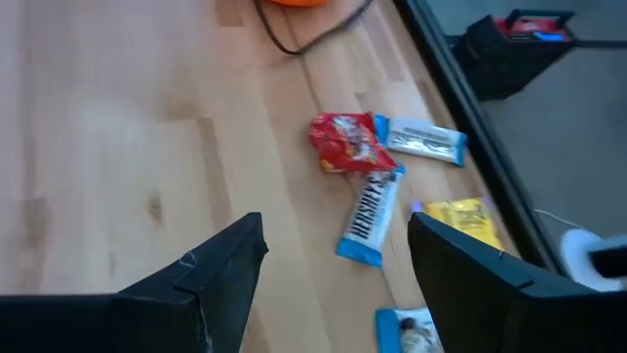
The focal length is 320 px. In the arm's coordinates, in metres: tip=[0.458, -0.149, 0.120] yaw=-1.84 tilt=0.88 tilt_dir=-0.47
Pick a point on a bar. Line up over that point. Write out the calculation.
Bar: pixel (371, 216)
Spot straight below the gripper: (284, 285)
Error right in the picture: about 0.063 m
Error up in the picture: about 0.051 m
Picture right, in the arm's axes = (cos(yaw), sin(yaw)) = (cos(-1.84), sin(-1.84)) = (-0.266, -0.964)
Picture up, in the arm's axes = (-sin(yaw), cos(yaw)) = (0.964, -0.266)
Move = error right * picture right + error up * picture up = 0.063 * (-0.266, -0.964) + 0.051 * (0.964, -0.266) = (0.032, -0.074) m
New position = tip + move = (0.458, -0.149) + (0.032, -0.074) = (0.490, -0.223) m
Length of the move = sqrt(0.032^2 + (-0.074)^2) = 0.081 m
Lined up to begin with (within 0.02 m)? 0.081 >= 0.02, so no
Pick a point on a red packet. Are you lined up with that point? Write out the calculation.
Red packet: pixel (343, 139)
Spot straight below the gripper: (284, 285)
Error right in the picture: about 0.038 m
Error up in the picture: about 0.108 m
Picture right, in the arm's axes = (cos(yaw), sin(yaw)) = (cos(-1.84), sin(-1.84)) = (-0.266, -0.964)
Picture up, in the arm's axes = (-sin(yaw), cos(yaw)) = (0.964, -0.266)
Move = error right * picture right + error up * picture up = 0.038 * (-0.266, -0.964) + 0.108 * (0.964, -0.266) = (0.094, -0.065) m
New position = tip + move = (0.458, -0.149) + (0.094, -0.065) = (0.552, -0.214) m
Length of the move = sqrt(0.094^2 + (-0.065)^2) = 0.114 m
Lined up (within 0.02 m)? 0.114 >= 0.02, so no
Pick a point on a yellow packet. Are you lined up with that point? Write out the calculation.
Yellow packet: pixel (460, 218)
Spot straight below the gripper: (284, 285)
Error right in the picture: about 0.142 m
Error up in the picture: about 0.057 m
Picture right, in the arm's axes = (cos(yaw), sin(yaw)) = (cos(-1.84), sin(-1.84)) = (-0.266, -0.964)
Picture up, in the arm's axes = (-sin(yaw), cos(yaw)) = (0.964, -0.266)
Move = error right * picture right + error up * picture up = 0.142 * (-0.266, -0.964) + 0.057 * (0.964, -0.266) = (0.017, -0.152) m
New position = tip + move = (0.458, -0.149) + (0.017, -0.152) = (0.475, -0.301) m
Length of the move = sqrt(0.017^2 + (-0.152)^2) = 0.153 m
Lined up (within 0.02 m)? 0.153 >= 0.02, so no
